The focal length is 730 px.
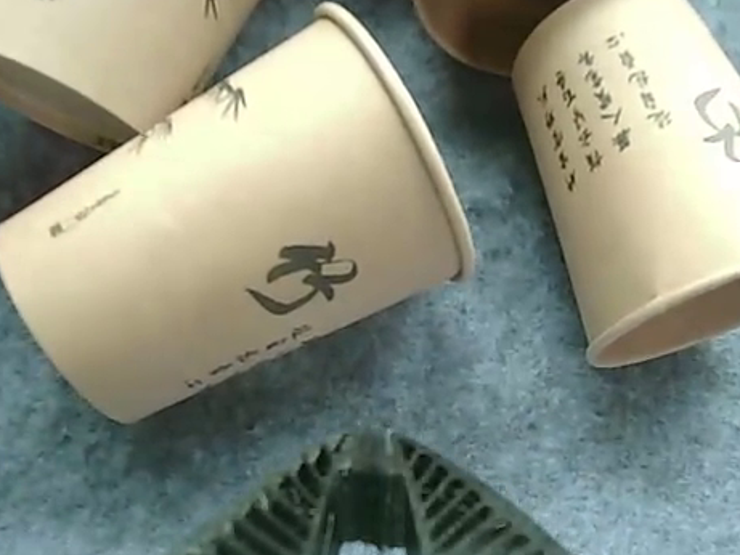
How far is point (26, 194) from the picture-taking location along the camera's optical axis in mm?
210

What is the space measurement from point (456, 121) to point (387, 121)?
9.4cm

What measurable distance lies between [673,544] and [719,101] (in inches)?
4.87

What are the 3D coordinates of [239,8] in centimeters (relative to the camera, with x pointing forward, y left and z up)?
(18.2, 3.1, 6.5)

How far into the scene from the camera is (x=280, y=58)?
0.157 meters

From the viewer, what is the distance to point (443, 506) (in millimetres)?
104

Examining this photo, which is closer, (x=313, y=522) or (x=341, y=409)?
(x=313, y=522)

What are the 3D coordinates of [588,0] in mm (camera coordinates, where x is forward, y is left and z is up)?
(187, -56, 71)

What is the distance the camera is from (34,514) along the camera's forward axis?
188mm

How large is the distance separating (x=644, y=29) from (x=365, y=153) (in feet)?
0.274

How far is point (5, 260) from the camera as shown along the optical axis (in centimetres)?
14.9

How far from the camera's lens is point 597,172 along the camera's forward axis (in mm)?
174

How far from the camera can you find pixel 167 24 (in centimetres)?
16.7

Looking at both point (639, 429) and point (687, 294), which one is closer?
point (687, 294)

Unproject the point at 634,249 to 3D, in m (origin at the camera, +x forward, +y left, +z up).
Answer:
(0.163, -0.060, 0.006)

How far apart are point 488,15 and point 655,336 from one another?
11.1 centimetres

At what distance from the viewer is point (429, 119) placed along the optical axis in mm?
231

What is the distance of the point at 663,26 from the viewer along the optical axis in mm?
178

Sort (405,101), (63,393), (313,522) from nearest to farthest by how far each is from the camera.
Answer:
(313,522) → (405,101) → (63,393)

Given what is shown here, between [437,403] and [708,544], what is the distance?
89 mm

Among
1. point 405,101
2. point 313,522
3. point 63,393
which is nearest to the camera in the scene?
point 313,522

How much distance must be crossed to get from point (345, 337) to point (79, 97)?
0.301 ft
